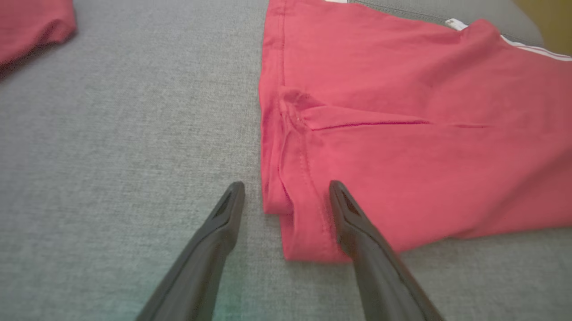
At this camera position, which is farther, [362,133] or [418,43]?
[418,43]

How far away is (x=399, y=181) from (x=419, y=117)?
57mm

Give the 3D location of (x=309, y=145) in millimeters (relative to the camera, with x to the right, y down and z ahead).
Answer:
(14, -14, 120)

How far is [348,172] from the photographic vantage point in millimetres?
115

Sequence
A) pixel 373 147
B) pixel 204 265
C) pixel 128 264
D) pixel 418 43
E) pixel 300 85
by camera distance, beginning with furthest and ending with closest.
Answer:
1. pixel 418 43
2. pixel 300 85
3. pixel 373 147
4. pixel 128 264
5. pixel 204 265

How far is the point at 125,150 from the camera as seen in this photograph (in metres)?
0.11

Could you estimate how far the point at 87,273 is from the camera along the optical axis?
8.5 centimetres

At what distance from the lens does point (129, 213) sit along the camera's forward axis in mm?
98

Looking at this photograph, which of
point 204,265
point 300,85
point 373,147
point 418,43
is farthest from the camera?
point 418,43

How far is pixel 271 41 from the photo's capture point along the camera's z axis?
0.17 m

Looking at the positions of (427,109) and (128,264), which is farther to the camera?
(427,109)

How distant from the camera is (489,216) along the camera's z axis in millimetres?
109

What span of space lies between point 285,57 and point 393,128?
94mm

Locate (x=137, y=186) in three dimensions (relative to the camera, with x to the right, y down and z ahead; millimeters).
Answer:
(-71, 8, 104)

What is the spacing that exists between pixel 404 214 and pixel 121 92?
0.576 ft

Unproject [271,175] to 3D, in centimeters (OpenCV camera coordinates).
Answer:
(-0.6, 0.3, 10.7)

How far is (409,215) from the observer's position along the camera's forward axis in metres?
0.10

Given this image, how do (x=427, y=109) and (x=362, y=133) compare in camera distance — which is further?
(x=427, y=109)

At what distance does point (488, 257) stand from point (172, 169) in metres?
0.17

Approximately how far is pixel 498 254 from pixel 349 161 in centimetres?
9.2

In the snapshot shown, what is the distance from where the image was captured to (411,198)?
0.359ft

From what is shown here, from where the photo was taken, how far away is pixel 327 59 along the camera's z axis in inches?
6.66

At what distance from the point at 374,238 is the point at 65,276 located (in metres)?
0.12
